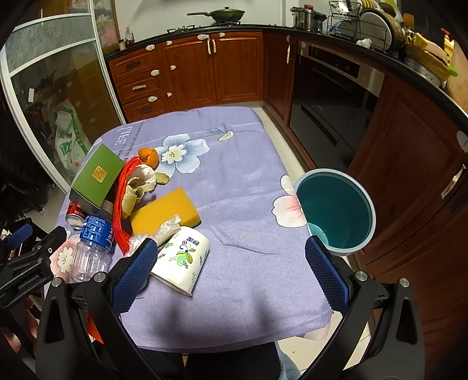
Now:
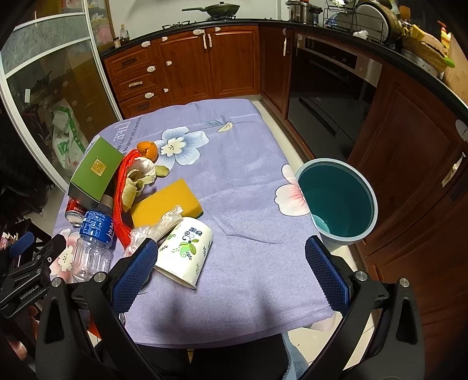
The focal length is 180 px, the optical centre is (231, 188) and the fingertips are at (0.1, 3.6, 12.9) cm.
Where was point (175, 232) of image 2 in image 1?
[172, 241]
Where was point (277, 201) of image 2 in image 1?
[274, 212]
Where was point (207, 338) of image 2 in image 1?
[201, 344]
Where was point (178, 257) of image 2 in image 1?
[175, 265]
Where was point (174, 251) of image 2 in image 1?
[171, 260]
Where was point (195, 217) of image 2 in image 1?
[192, 226]
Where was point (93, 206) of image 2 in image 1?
[93, 211]
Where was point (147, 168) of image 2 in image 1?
[148, 176]
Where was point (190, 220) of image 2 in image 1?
[188, 229]
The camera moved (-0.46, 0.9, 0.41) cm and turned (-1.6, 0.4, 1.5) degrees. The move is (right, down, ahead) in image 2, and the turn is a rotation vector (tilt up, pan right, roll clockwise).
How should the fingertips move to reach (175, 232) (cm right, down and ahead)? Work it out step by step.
In image 1: (172, 241)
Lens distortion: small
With the camera's turn undone = (172, 241) rotated by (1.6, -0.4, -1.5) degrees = (172, 237)
Parallax in y = 237 − 232 = 5 px, too small to triangulate
Depth ≈ 21.4 cm
Right of the camera ≈ -7.1 cm
Down from the camera ≈ 5.5 cm
Offset = (right, down, depth) − fingertips = (-7.1, 5.5, 21.4) − (0.1, 3.6, 12.9) = (-7.2, 1.9, 8.5) cm
Is that point where the fingertips would close? no
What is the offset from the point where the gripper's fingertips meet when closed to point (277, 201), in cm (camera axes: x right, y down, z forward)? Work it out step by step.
In image 1: (274, 212)
Lens distortion: small
With the camera's turn undone = (274, 212) rotated by (1.6, -0.4, -1.5) degrees = (273, 206)
Parallax in y = 206 − 201 = 5 px, too small to triangulate
Depth ≈ 29.7 cm
Right of the camera ≈ 7.8 cm
Down from the camera ≈ 2.2 cm
Offset = (right, down, depth) − fingertips = (7.8, 2.2, 29.7) − (0.1, 3.6, 12.9) = (7.7, -1.4, 16.8) cm
Is that point where the fingertips would close? no
